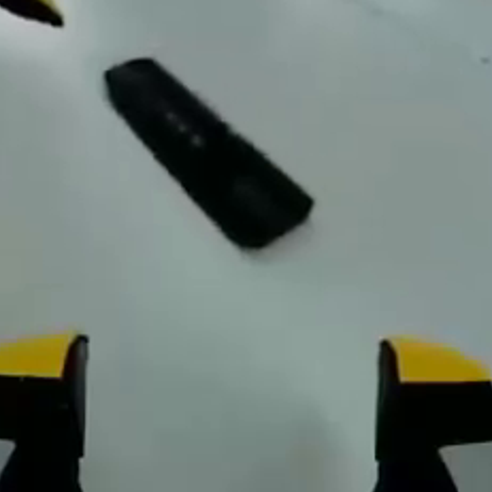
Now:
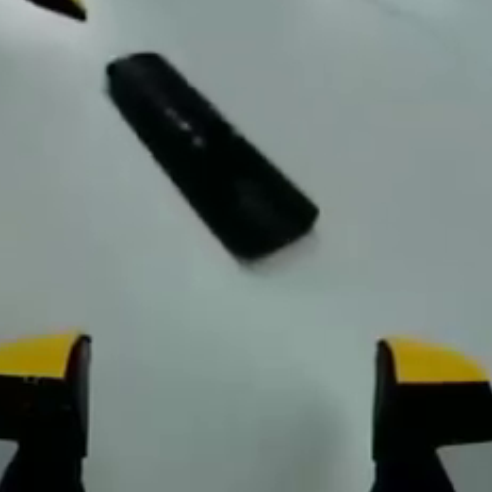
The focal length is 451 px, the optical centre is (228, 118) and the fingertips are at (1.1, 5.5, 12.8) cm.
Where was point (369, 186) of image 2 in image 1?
[359, 179]
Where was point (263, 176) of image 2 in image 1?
[260, 171]
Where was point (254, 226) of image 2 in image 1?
[253, 218]
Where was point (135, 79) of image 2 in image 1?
[132, 85]
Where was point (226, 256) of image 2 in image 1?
[227, 247]
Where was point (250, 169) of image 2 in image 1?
[247, 165]
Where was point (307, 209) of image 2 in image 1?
[303, 201]
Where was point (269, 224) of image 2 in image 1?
[267, 215]
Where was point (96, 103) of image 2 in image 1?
[94, 108]
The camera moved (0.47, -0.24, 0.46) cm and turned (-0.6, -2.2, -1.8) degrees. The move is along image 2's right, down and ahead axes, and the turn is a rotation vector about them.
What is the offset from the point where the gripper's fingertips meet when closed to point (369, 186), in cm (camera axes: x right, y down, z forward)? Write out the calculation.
In image 1: (359, 179)
Lens distortion: small
Corrected for the turn = (359, 179) rotated by (0.6, 2.2, 1.8) degrees = (376, 179)
Disparity in x = 376 - 369 = 7 px, too small to triangulate
Depth by eye ≈ 21.6 cm
Right of the camera ≈ 7.1 cm
Down from the camera ≈ 3.4 cm
Offset = (right, down, depth) - fingertips = (7.1, 3.4, 21.6) - (1.1, 5.5, 12.8) = (6.0, -2.1, 8.8) cm
Between the fingers? no
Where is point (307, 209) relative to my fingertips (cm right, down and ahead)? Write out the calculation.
In image 1: (303, 201)
Lens distortion: too large to triangulate
Depth by eye ≈ 18.8 cm
Right of the camera ≈ 3.4 cm
Down from the camera ≈ 3.9 cm
Offset = (right, down, depth) - fingertips = (3.4, 3.9, 18.8) - (1.1, 5.5, 12.8) = (2.3, -1.6, 6.0) cm
Between the fingers? no
